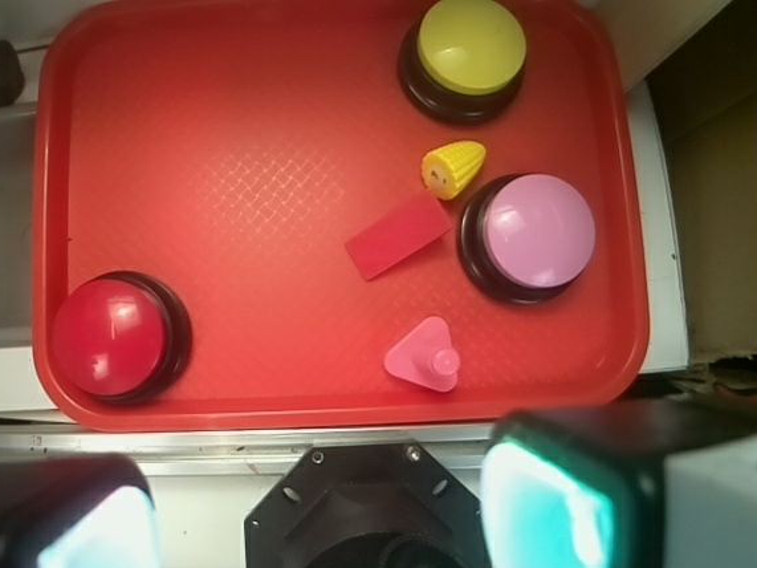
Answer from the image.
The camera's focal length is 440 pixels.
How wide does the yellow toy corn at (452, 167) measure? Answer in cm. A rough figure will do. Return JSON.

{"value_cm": 4}

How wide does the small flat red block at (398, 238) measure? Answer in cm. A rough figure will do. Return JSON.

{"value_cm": 3}

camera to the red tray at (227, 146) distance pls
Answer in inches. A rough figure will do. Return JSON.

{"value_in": 12}

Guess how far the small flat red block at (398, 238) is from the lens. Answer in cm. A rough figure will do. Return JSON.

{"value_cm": 29}

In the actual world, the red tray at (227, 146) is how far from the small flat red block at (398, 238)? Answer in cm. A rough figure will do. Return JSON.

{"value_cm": 14}

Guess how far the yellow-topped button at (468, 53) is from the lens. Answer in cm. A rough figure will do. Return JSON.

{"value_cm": 28}

